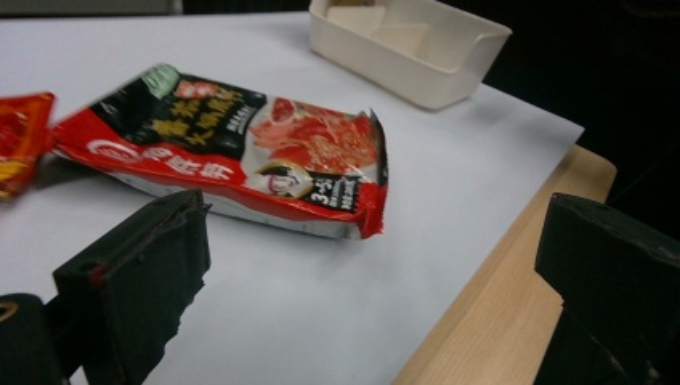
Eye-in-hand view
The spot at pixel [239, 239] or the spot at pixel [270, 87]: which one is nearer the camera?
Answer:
The spot at pixel [239, 239]
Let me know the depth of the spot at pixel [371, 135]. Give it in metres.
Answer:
0.262 meters
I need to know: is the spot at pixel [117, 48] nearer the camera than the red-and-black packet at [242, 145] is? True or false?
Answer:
False
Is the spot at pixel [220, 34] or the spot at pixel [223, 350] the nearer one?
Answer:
The spot at pixel [223, 350]
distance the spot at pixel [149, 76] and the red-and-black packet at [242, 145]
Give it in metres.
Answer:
0.106 meters
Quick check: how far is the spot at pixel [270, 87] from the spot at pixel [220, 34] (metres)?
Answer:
0.162 meters
